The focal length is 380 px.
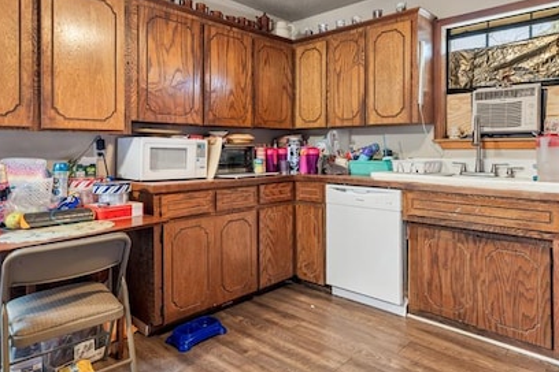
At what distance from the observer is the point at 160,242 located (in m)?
2.36

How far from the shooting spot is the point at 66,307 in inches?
68.8

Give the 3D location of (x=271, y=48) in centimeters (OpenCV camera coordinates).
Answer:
(-6, -123, 327)

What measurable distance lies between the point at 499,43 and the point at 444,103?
1.86ft

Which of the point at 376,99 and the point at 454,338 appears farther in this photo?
the point at 376,99

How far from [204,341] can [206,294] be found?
0.32 metres

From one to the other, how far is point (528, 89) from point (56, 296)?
2.96 meters

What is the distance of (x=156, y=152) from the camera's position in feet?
8.31

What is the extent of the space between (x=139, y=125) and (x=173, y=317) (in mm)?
1352

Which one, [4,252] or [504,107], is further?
[504,107]

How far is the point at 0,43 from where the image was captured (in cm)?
198

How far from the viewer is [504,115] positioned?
2522mm

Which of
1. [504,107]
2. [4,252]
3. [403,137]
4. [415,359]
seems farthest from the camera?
[403,137]

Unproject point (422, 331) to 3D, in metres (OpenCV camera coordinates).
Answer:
(0.88, 0.88, 2.35)

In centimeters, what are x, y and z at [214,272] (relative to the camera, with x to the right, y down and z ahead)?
(-42, 56, 264)

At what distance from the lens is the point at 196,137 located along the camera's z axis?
2769 mm

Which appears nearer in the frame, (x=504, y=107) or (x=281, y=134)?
(x=504, y=107)

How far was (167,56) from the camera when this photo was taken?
2.60m

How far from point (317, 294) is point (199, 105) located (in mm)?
1678

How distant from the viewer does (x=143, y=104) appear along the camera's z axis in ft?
8.31

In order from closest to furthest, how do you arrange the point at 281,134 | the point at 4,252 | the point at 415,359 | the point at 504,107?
the point at 4,252 → the point at 415,359 → the point at 504,107 → the point at 281,134

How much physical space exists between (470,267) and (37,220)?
2.31 m

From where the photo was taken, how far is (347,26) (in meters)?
3.01
